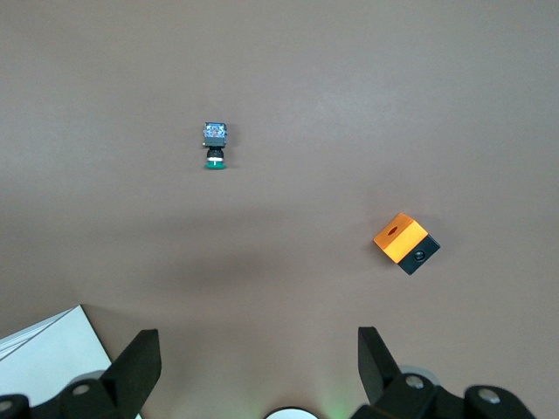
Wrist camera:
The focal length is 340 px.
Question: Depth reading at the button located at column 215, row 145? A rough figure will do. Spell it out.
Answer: Twenty-three inches.

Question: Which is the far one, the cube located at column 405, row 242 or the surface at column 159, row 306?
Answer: The surface at column 159, row 306.

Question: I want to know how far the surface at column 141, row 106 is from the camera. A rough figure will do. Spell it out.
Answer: Twenty-four inches.

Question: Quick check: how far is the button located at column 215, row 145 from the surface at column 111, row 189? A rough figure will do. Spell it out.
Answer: Nine inches.

